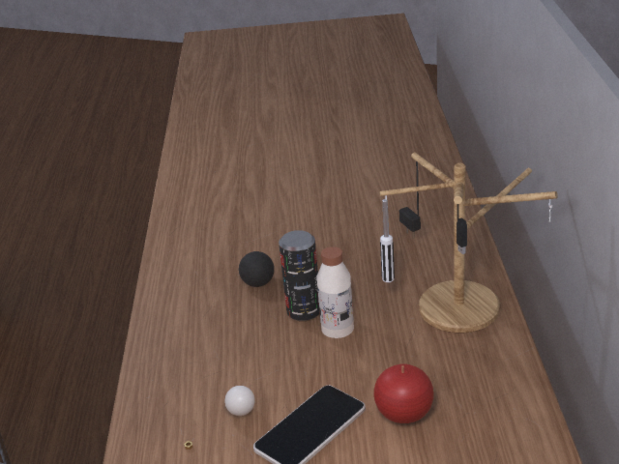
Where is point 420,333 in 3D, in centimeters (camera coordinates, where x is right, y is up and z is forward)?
(16.2, -14.8, 138.1)

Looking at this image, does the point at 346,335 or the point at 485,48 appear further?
the point at 485,48

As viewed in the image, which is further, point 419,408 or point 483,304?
point 483,304

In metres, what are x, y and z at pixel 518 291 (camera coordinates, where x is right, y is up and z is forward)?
(0.408, -0.116, 1.836)

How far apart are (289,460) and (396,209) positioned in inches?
24.73

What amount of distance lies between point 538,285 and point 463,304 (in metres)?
0.32

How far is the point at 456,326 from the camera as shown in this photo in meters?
1.37

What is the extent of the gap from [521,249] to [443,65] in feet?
2.92

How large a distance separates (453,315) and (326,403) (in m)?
0.25

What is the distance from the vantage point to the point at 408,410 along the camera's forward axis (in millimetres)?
1186

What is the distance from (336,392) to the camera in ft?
4.18

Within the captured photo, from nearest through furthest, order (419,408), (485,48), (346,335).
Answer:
(419,408) < (346,335) < (485,48)

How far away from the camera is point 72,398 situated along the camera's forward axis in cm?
273.5

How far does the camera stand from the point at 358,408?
1.25 m

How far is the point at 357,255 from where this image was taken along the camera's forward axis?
156.7cm

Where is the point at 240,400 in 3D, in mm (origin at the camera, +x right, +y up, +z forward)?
(-90, -221, 1239)

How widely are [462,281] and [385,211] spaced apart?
0.583 feet

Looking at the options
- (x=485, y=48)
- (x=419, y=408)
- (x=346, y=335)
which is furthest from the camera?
(x=485, y=48)

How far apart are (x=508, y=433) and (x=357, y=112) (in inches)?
39.24

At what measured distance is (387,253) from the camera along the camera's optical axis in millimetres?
1336

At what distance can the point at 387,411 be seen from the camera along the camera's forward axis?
119.7 centimetres

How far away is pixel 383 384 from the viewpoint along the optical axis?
47.27 inches
